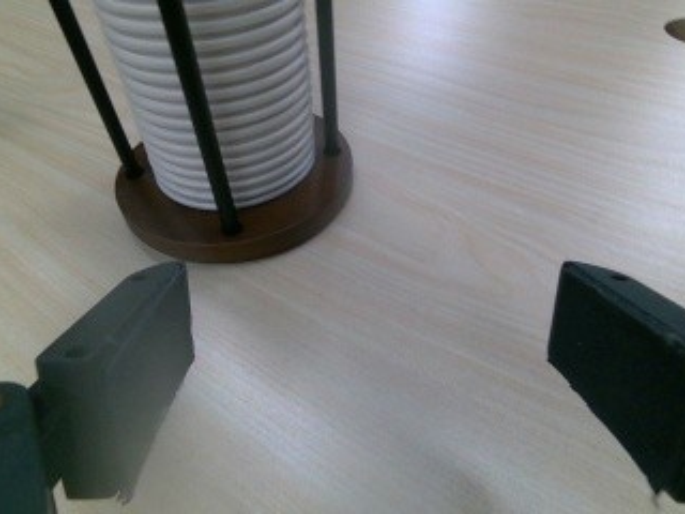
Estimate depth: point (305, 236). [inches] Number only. 7.4
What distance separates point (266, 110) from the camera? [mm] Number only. 166
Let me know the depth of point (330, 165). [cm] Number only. 20.8
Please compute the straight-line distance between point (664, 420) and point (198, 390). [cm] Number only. 12.5
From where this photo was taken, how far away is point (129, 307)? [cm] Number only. 7.5
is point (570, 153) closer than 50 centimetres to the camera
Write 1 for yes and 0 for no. 1
